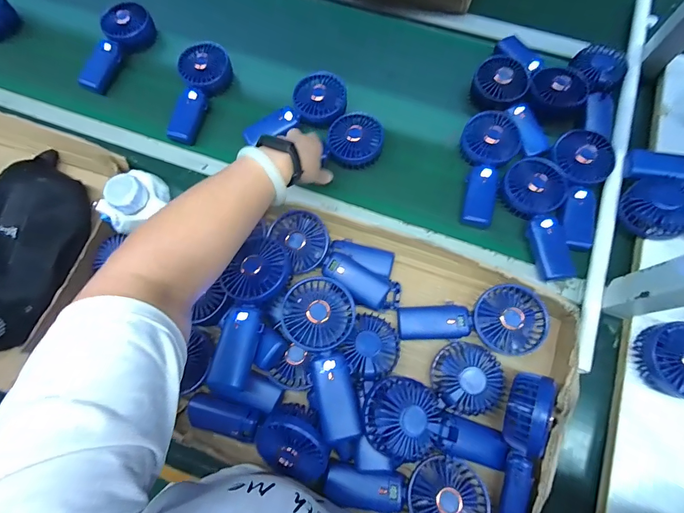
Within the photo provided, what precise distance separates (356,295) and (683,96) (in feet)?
1.970

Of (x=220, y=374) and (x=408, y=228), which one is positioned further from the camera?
(x=408, y=228)

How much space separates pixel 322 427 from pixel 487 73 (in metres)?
0.585

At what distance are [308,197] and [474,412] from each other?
0.370m

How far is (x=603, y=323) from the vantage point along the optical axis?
0.488 meters

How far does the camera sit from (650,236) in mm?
478

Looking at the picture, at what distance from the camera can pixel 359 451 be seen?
1.323 feet

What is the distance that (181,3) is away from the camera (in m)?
0.790

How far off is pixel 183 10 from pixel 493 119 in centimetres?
73.5

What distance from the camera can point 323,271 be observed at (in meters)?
0.475

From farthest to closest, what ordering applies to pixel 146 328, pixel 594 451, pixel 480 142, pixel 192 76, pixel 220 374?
pixel 192 76, pixel 480 142, pixel 594 451, pixel 220 374, pixel 146 328

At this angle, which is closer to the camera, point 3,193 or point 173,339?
point 173,339

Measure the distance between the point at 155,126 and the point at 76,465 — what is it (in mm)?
721

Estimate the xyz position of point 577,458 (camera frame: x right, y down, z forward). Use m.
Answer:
(0.303, 0.260, 0.454)

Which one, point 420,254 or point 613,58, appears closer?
point 420,254

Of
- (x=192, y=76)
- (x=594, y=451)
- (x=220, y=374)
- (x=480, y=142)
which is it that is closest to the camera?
(x=220, y=374)

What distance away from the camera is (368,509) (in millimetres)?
408

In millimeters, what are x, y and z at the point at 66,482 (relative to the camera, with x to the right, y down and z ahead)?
(-149, 122, 190)

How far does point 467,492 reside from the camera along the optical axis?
0.416 metres

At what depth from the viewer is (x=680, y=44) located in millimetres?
541

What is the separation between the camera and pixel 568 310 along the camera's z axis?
43.0 cm

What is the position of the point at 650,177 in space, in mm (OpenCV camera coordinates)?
(424, -108, 485)

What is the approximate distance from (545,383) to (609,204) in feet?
0.985
